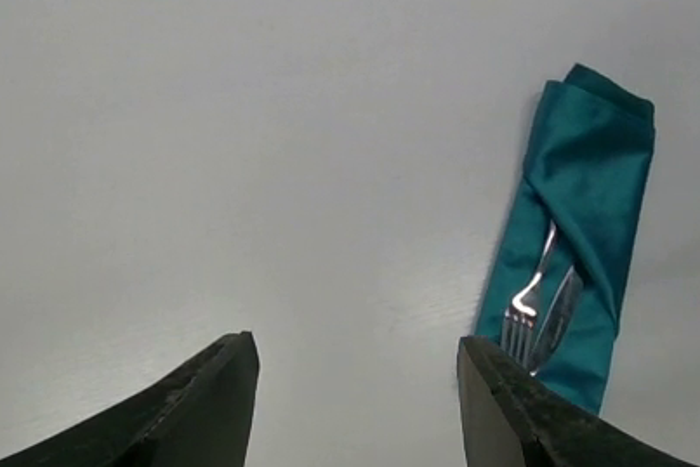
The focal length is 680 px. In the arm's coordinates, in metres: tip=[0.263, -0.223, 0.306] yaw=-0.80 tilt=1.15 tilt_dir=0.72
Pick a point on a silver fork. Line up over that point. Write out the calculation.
Silver fork: at (518, 327)
Where the gripper would land: (320, 416)
Error right in the image ≈ 0.130 m
Error up in the image ≈ 0.058 m
Image right, in the arm's axes = (cos(yaw), sin(yaw)) = (cos(-0.80), sin(-0.80)) = (0.697, -0.717)
Image up, in the arm's axes = (-sin(yaw), cos(yaw)) = (0.717, 0.697)
Move = error right × image right + error up × image up = 0.130 × (0.697, -0.717) + 0.058 × (0.717, 0.697) = (0.132, -0.053) m
Target = tip + move = (0.263, -0.223) + (0.132, -0.053) = (0.395, -0.276) m
Length of the move = √(0.132² + (-0.053)²) = 0.142 m
Lined up already (within 0.02 m)? 0.142 ≥ 0.02, so no
